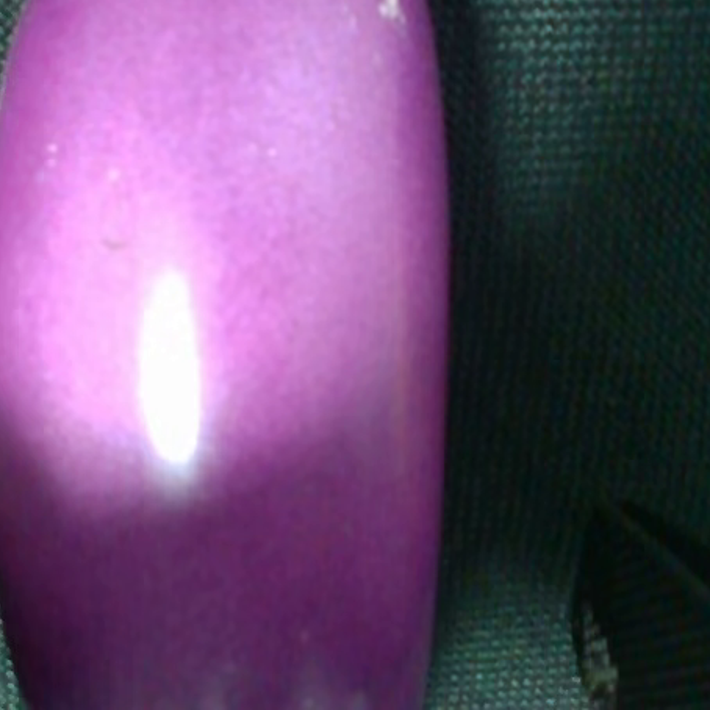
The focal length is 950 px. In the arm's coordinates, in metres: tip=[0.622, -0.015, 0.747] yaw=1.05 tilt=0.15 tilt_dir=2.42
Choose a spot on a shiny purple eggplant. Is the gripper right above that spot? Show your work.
Shiny purple eggplant: pixel (215, 255)
Where the gripper would land: (278, 571)
Error right in the picture ≈ -0.007 m
Error up in the picture ≈ 0.047 m
Picture right, in the arm's axes = (cos(yaw), sin(yaw)) = (cos(1.05), sin(1.05)) = (0.498, 0.867)
Picture up, in the arm's axes = (-sin(yaw), cos(yaw)) = (-0.867, 0.498)
Move = error right · picture right + error up · picture up = -0.007 · (0.498, 0.867) + 0.047 · (-0.867, 0.498) = (-0.044, 0.017) m
New position = tip + move = (0.622, -0.015) + (-0.044, 0.017) = (0.578, 0.002) m
Length of the move = √((-0.044)² + 0.017²) = 0.047 m
Lined up (within 0.02 m)? 0.047 ≥ 0.02, so no
